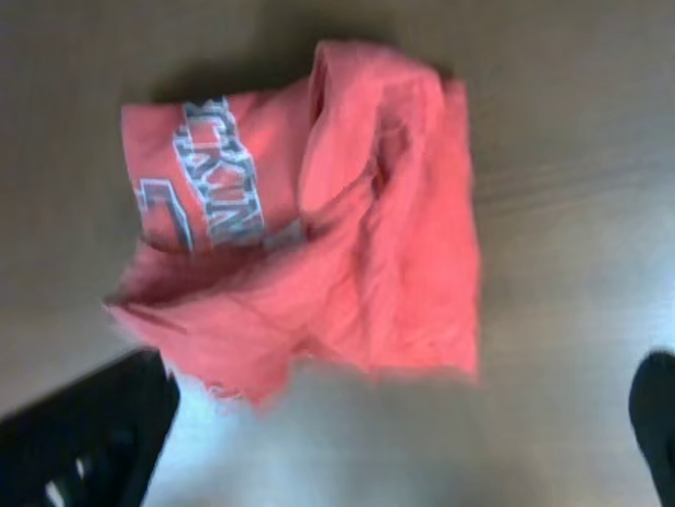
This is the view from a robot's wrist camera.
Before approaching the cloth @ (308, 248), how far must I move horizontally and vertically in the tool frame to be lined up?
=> 4.8 cm to the left; 4.1 cm down.
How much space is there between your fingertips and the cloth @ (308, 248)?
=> 16.7 cm.
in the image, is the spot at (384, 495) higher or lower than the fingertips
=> Lower.
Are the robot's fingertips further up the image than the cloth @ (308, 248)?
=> No.
